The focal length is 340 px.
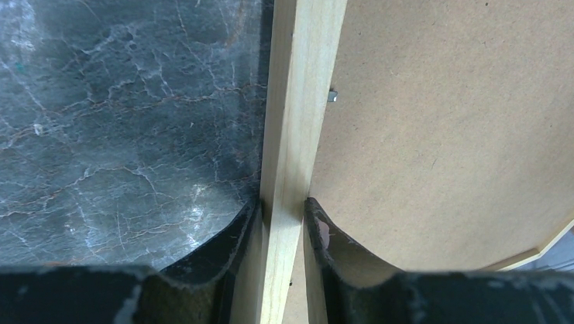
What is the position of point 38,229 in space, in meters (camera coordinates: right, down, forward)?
(-0.087, 0.024, 0.116)

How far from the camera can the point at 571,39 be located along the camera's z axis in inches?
6.36

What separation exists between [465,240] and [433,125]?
6.08 inches

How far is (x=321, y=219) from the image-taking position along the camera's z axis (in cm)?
11.3

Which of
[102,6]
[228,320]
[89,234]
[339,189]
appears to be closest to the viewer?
[228,320]

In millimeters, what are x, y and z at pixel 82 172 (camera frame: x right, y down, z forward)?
(-67, 3, 109)

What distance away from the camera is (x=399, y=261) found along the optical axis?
0.242 meters

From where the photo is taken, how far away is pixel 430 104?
0.149 meters

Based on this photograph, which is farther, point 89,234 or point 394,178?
point 394,178

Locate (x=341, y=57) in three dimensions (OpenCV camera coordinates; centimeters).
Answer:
(1.9, -3.6, 11.5)

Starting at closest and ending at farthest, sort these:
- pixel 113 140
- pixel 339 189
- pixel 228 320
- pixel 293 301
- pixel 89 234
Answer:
1. pixel 228 320
2. pixel 113 140
3. pixel 89 234
4. pixel 339 189
5. pixel 293 301

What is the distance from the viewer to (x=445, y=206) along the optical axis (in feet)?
0.714

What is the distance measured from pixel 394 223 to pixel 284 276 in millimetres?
77

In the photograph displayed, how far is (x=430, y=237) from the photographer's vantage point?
0.238 metres

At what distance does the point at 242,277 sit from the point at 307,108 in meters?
0.062

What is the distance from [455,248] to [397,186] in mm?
131

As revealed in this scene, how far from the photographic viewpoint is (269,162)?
0.129 m

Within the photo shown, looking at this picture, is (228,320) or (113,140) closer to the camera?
(228,320)

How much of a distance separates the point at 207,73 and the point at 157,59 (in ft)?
0.050

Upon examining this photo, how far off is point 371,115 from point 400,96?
15mm

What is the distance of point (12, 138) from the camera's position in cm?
9.4

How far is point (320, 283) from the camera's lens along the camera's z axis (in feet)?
0.247

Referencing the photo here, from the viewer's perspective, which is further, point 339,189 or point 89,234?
point 339,189
